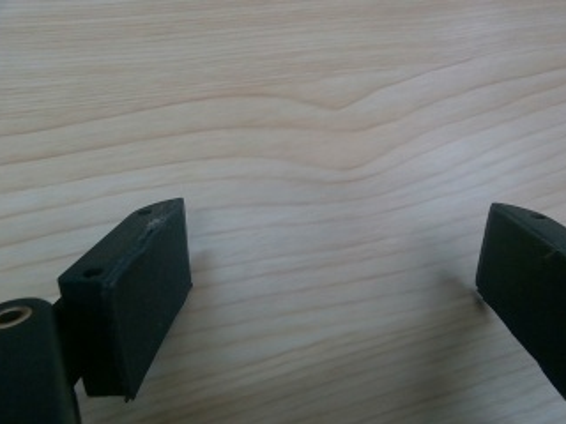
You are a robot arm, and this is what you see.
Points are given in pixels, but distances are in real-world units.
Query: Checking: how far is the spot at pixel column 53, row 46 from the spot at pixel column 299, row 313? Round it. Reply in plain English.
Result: As the crow flies, the spot at pixel column 53, row 46 to the spot at pixel column 299, row 313 is 13cm.
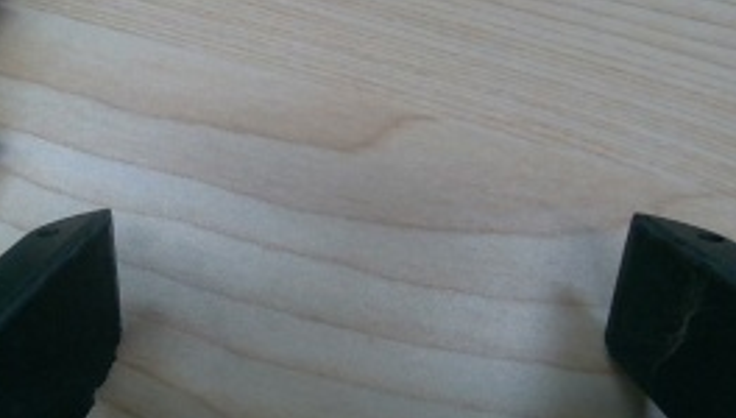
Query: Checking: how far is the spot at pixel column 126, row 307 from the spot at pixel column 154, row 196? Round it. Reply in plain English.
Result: As the crow flies, the spot at pixel column 126, row 307 to the spot at pixel column 154, row 196 is 2cm.
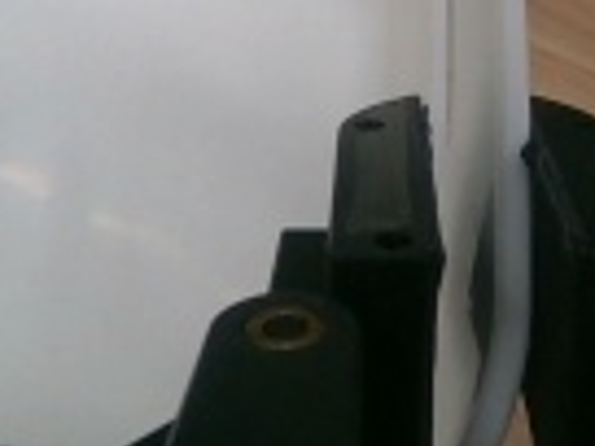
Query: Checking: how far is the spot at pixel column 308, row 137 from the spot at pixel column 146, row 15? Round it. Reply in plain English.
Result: As the crow flies, the spot at pixel column 308, row 137 to the spot at pixel column 146, row 15 is 5cm.
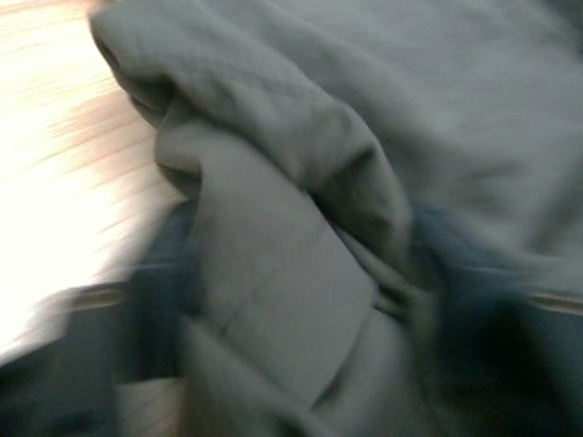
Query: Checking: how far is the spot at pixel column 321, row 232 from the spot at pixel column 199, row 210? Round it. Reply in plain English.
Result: As the crow flies, the spot at pixel column 321, row 232 to the spot at pixel column 199, row 210 is 3cm.
